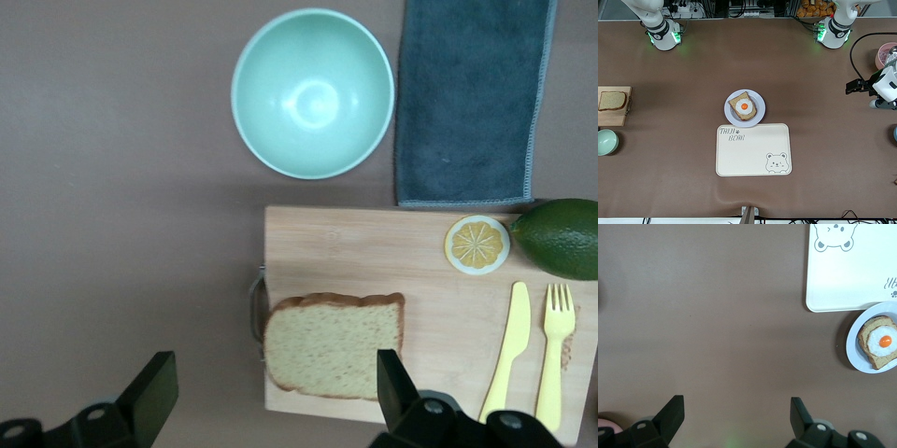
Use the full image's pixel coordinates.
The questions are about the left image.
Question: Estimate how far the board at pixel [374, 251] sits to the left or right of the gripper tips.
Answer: From here, 3.4 in right.

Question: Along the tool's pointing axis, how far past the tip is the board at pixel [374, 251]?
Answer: About 7.8 in, forward only.

